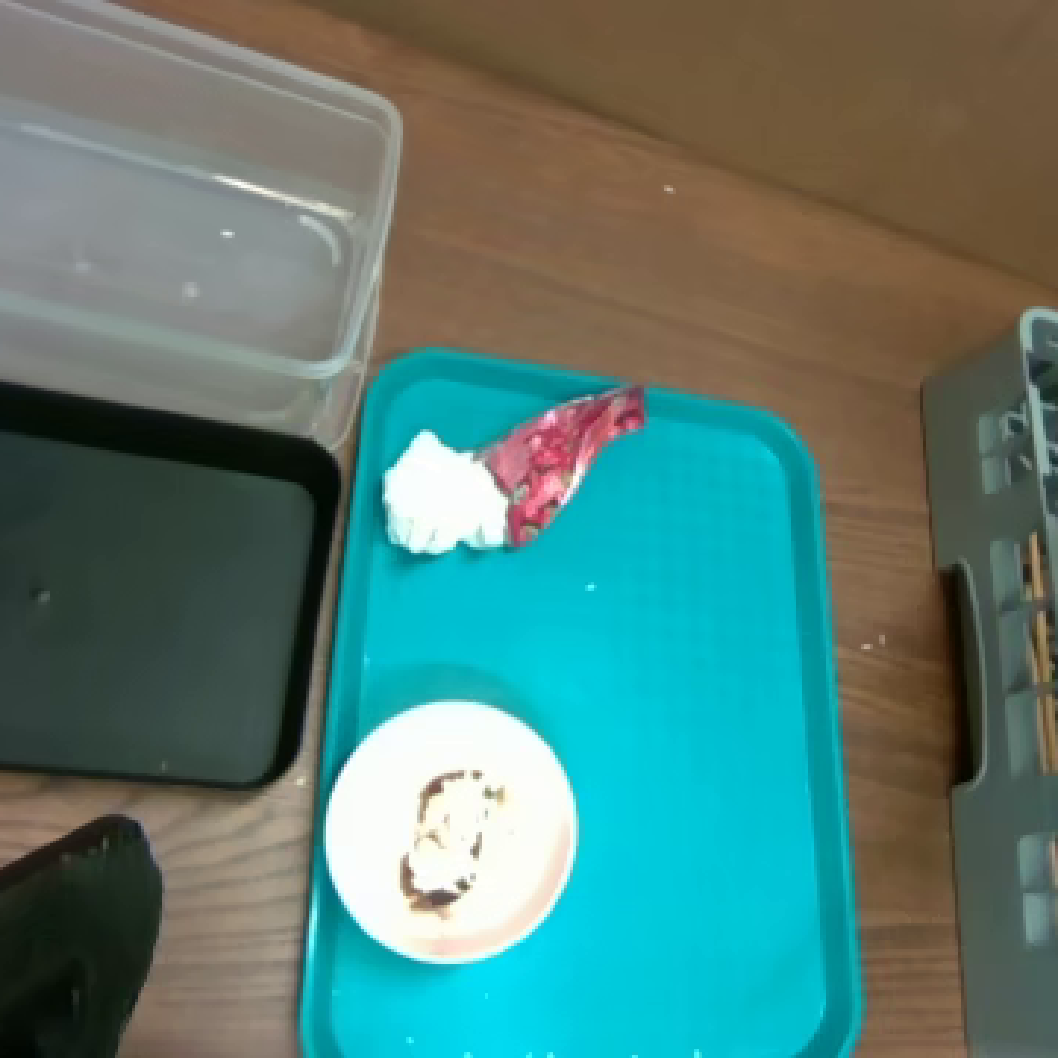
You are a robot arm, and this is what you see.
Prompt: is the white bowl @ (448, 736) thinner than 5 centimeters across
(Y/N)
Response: N

